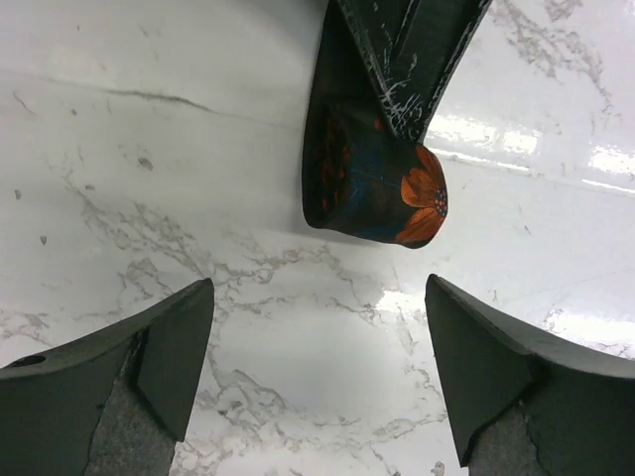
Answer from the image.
<question>Camera-to-spot at pixel <398, 327> range?</question>
<answer>0.202 metres</answer>
<question>Camera-to-spot at pixel <361, 456> range?</question>
<answer>0.211 metres</answer>
<question>Camera-to-spot at pixel <44, 375> range?</question>
<answer>0.066 metres</answer>
